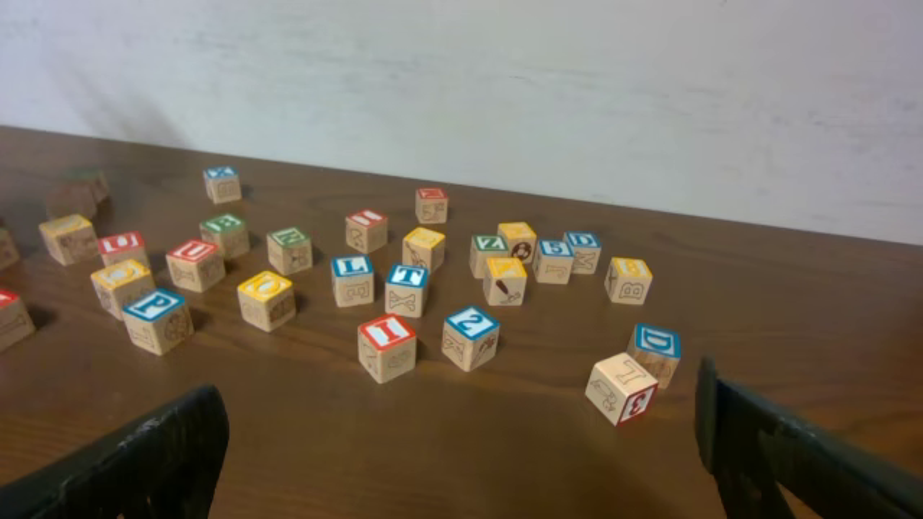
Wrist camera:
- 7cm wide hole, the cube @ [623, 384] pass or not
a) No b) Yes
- b) Yes
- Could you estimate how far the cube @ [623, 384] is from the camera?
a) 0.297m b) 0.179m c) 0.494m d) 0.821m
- a) 0.297m
